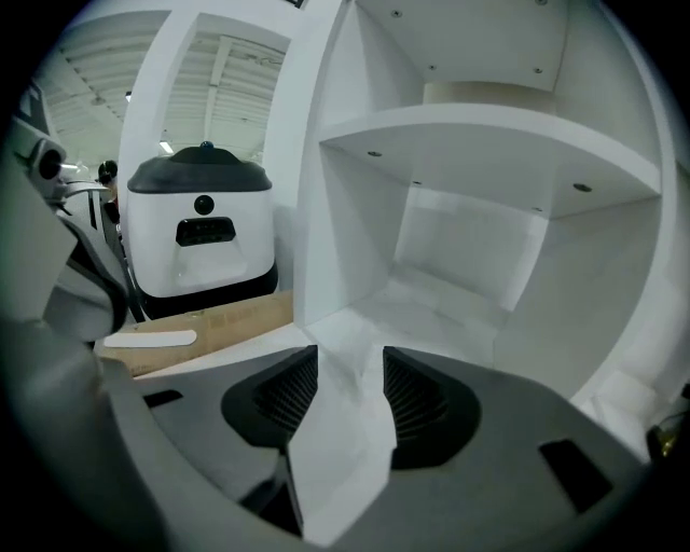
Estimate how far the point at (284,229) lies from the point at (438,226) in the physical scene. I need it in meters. Around 0.729 m.
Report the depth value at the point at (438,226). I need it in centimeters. It's about 31.2 cm away.
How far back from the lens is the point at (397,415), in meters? Roughly 0.077 m.
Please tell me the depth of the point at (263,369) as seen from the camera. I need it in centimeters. The depth is 6.3 cm.
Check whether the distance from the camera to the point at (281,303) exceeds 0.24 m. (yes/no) Yes.
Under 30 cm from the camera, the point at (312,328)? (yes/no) Yes.
